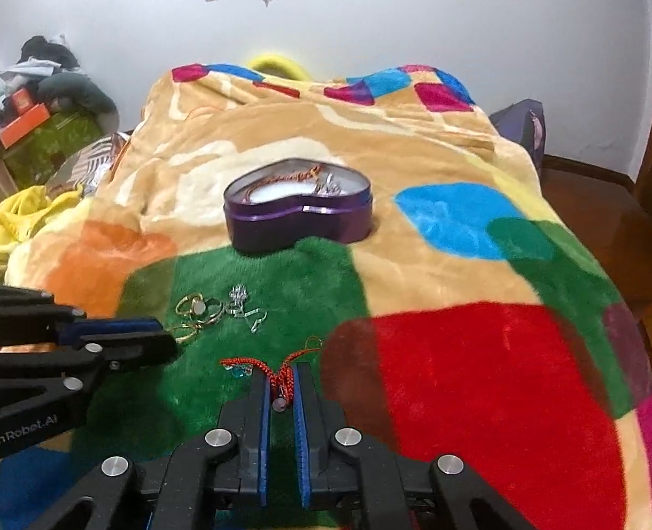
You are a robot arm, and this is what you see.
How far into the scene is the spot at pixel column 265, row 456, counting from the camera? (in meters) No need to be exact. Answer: 0.07 m.
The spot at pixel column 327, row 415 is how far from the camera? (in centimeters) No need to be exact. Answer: It's 9 cm away.
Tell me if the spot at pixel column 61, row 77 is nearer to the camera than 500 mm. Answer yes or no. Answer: no
